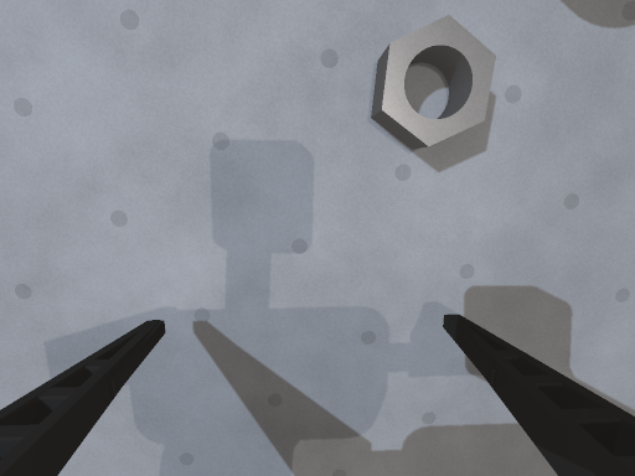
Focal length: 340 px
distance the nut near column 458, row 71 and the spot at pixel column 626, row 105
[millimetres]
Best guess: 68 mm.

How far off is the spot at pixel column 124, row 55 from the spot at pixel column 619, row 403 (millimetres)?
Roughly 237 mm in a straight line.

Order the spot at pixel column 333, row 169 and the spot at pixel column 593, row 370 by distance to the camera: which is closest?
The spot at pixel column 333, row 169.

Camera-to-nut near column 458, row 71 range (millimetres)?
About 108 mm from the camera.

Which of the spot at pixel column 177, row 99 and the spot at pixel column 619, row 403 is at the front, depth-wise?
Pretty sure it's the spot at pixel column 177, row 99.

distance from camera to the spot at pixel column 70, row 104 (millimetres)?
Roughly 114 mm from the viewpoint.

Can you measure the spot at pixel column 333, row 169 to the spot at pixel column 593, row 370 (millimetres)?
Estimated: 138 mm.

